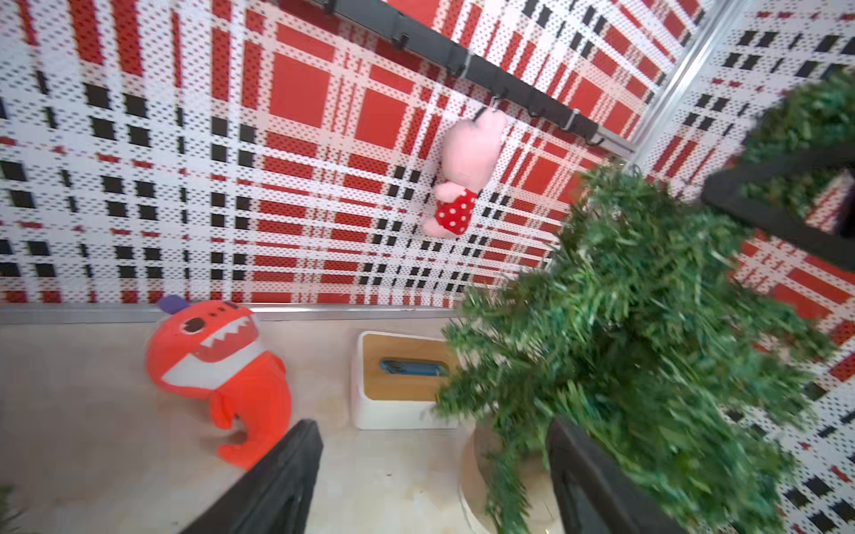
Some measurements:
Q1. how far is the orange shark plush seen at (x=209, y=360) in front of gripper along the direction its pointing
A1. 19.5cm.

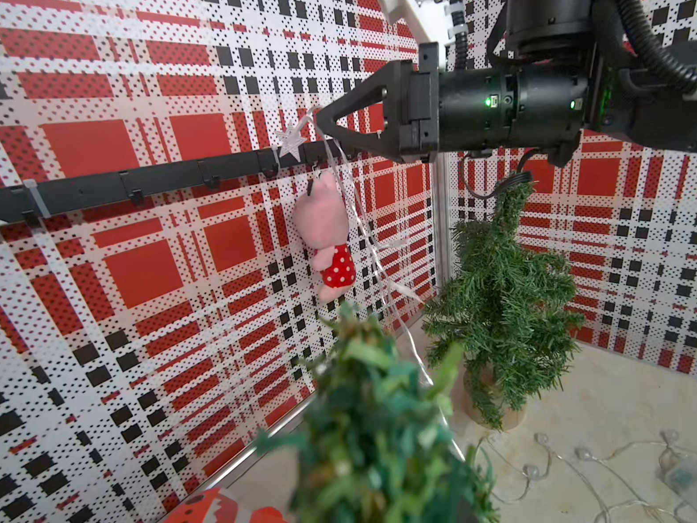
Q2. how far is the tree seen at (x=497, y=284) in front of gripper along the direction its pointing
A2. 30.1cm.

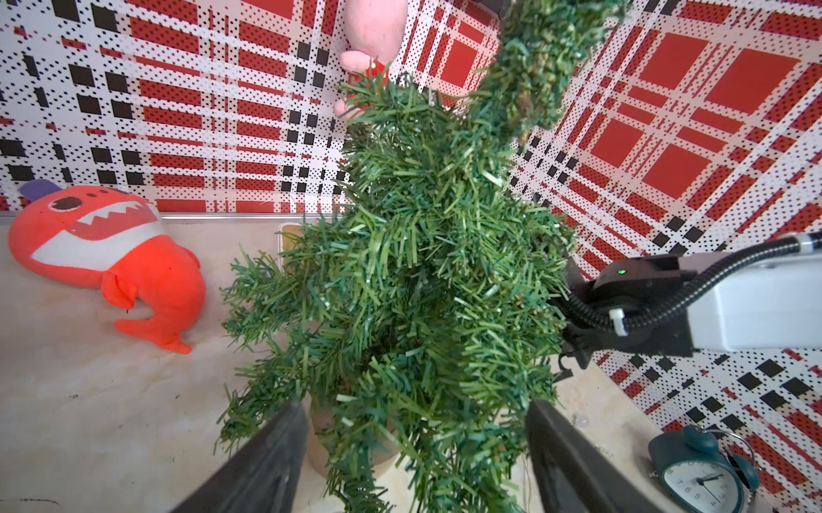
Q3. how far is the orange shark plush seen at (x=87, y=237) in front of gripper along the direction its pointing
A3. 20.5cm.

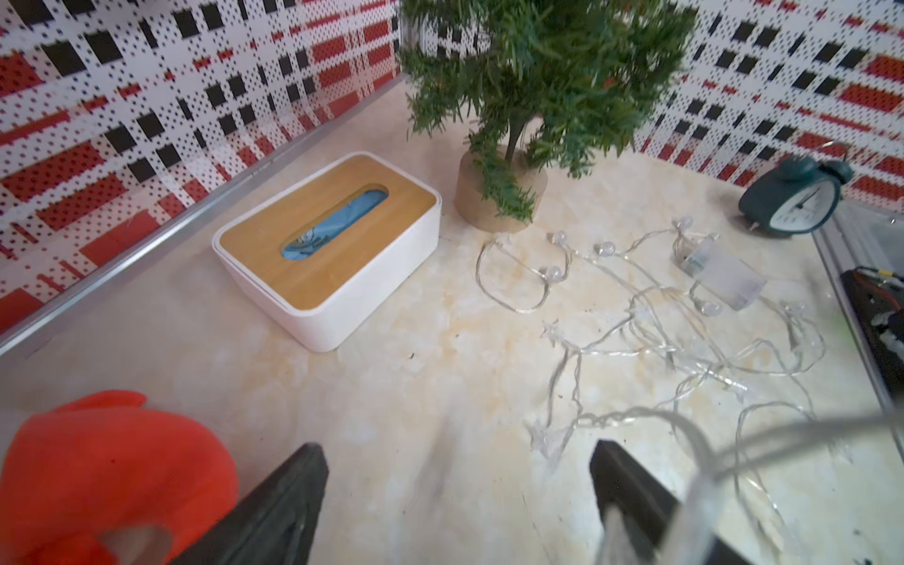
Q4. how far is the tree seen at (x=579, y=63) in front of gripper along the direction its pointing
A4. 19.5cm.

